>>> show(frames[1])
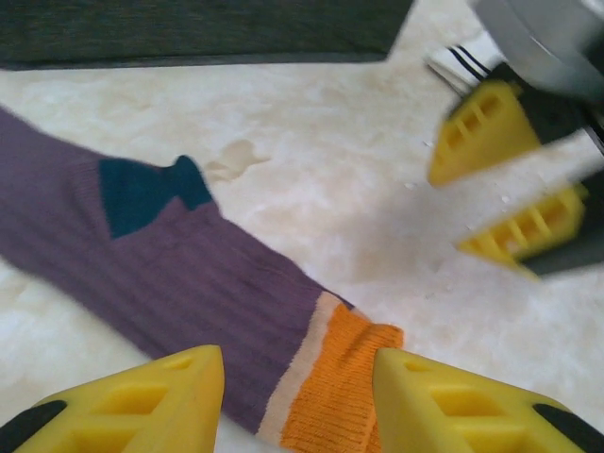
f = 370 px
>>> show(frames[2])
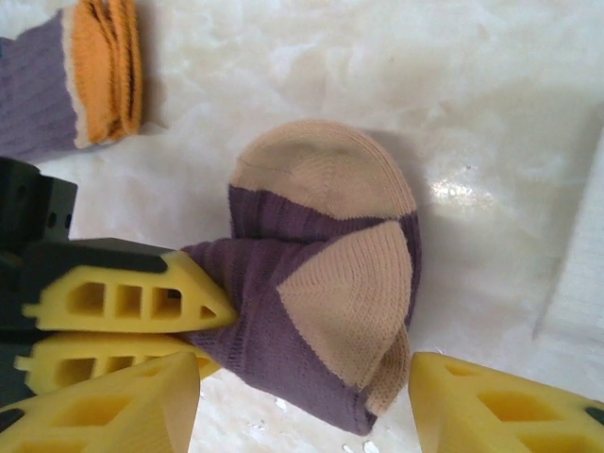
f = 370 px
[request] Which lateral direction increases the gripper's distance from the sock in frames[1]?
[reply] right
